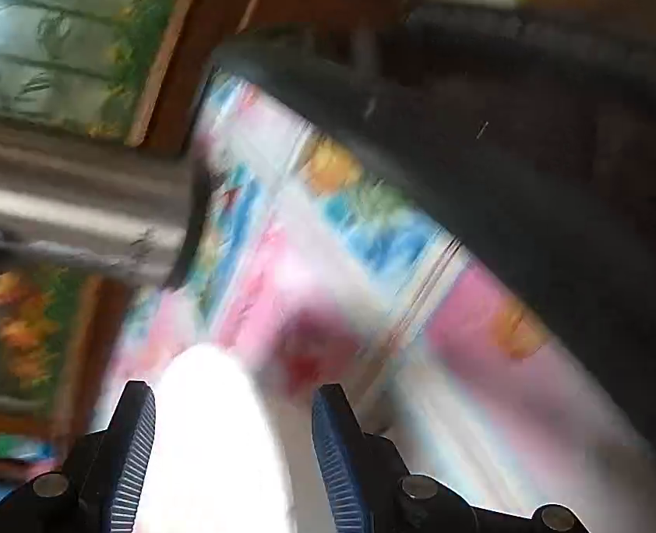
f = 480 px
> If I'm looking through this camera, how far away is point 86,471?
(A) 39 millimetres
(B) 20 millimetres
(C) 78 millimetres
C
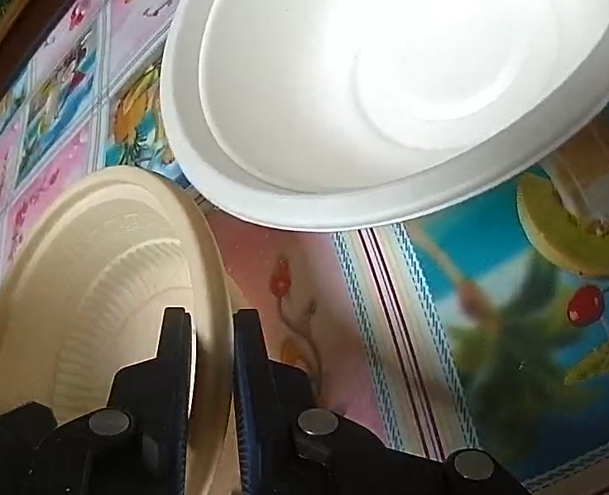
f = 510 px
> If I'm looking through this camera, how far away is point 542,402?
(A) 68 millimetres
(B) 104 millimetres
B
